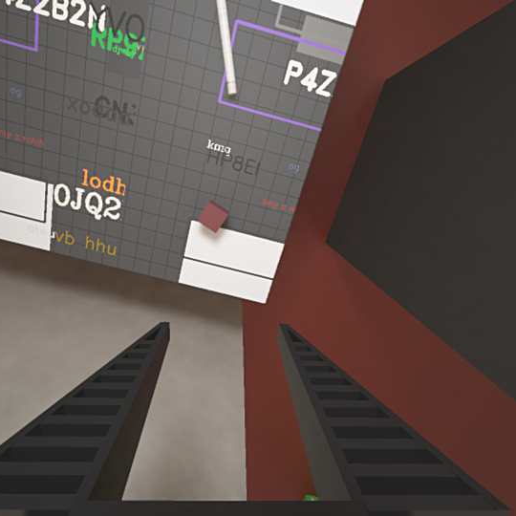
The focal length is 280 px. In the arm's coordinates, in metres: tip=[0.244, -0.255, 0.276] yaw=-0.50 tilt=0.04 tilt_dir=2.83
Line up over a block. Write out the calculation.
Block: pixel (213, 216)
Spot straight below the gripper: (233, 231)
Gap right in the image ≈ -0.027 m
Gap up in the image ≈ 0.027 m
Image right, in the arm's axes = (cos(yaw), sin(yaw)) = (cos(-0.50), sin(-0.50)) = (0.878, -0.479)
Image up, in the arm's axes = (-sin(yaw), cos(yaw)) = (0.479, 0.878)
Move = gap right × image right + gap up × image up = -0.027 × (0.878, -0.479) + 0.027 × (0.479, 0.878) = (-0.011, 0.037) m
Goal = tip + move = (0.244, -0.255) + (-0.011, 0.037) = (0.233, -0.218) m
Distance to move = √((-0.011)² + 0.037²) = 0.039 m
Lined up to begin with (within 0.02 m)? 0.039 ≥ 0.02, so no
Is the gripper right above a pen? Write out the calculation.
Pen: pixel (226, 47)
Spot straight below the gripper: (233, 231)
Gap right in the image ≈ -0.014 m
Gap up in the image ≈ 0.230 m
Image right, in the arm's axes = (cos(yaw), sin(yaw)) = (cos(-0.50), sin(-0.50)) = (0.878, -0.479)
Image up, in the arm's axes = (-sin(yaw), cos(yaw)) = (0.479, 0.878)
Move = gap right × image right + gap up × image up = -0.014 × (0.878, -0.479) + 0.230 × (0.479, 0.878) = (0.098, 0.209) m
Goal = tip + move = (0.244, -0.255) + (0.098, 0.209) = (0.342, -0.046) m
Distance to move = √(0.098² + 0.209²) = 0.231 m
Lined up (within 0.02 m)? 0.231 ≥ 0.02, so no
